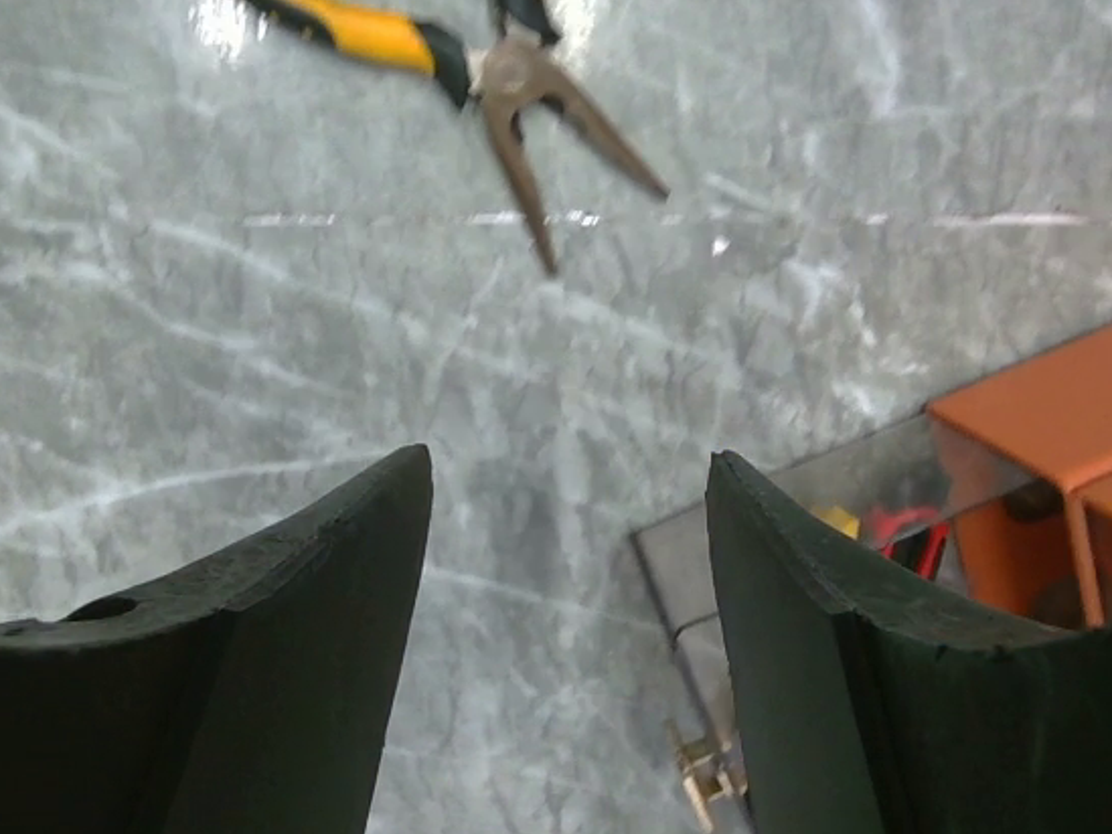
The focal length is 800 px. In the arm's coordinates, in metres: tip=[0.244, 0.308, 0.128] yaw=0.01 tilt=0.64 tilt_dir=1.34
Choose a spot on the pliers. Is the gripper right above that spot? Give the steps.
Pliers: pixel (511, 77)
Spot straight below the gripper: (516, 335)
Gap right in the picture ≈ -0.001 m
Gap up in the picture ≈ 0.078 m
Picture right, in the arm's axes = (cos(yaw), sin(yaw)) = (cos(0.01), sin(0.01)) = (1.000, 0.010)
Picture up, in the arm's axes = (-sin(yaw), cos(yaw)) = (-0.010, 1.000)
Move = gap right * picture right + gap up * picture up = -0.001 * (1.000, 0.010) + 0.078 * (-0.010, 1.000) = (-0.002, 0.078) m
Goal = tip + move = (0.244, 0.308) + (-0.002, 0.078) = (0.242, 0.386) m
Length of the move = sqrt((-0.002)^2 + 0.078^2) = 0.078 m
Lined up (within 0.02 m)? 0.078 >= 0.02, so no
